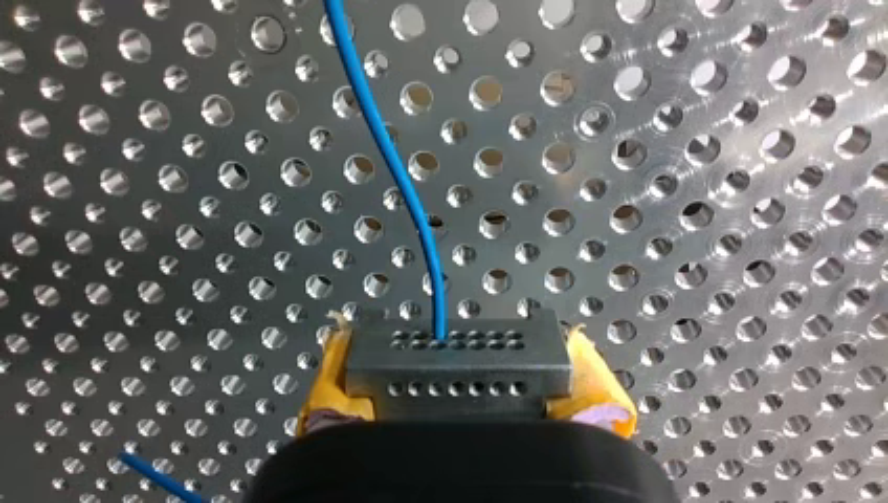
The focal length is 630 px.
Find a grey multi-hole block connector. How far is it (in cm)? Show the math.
Position in the image: (489, 374)
Edges: (346, 369), (567, 363)
Apparent size = √((567 − 346)² + (369 − 363)²) = 221 px
Actual size ≈ 3.9 cm
Distance = focal length × actual size / apparent size = 630 × 3.9 / 221 = 11.1 cm
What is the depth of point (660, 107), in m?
0.176
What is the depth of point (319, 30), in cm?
17.6
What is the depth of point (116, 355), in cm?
23.4
